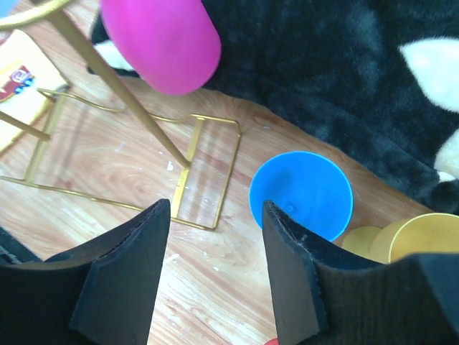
(1) Report the depth value at the blue bowl at (302, 181). Reply in plain English.
Solution: Approximately 29.0cm.
(2) The blue bowl at (302, 181): left or right of the hand? Reply in plain English.
Solution: Hmm, right.
